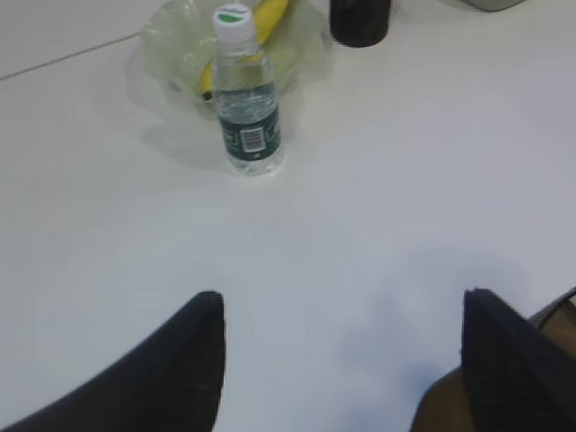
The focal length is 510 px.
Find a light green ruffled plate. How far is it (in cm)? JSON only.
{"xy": [178, 36], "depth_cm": 63.9}
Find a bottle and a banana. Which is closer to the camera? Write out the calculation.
Bottle: at (245, 90), depth ≈ 45.9 cm
Banana: at (268, 14), depth ≈ 63.3 cm
Compare the depths: 45.9 < 63.3
Answer: bottle
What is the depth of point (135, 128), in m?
0.588
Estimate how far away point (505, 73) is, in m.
0.645
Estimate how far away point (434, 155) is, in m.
0.564
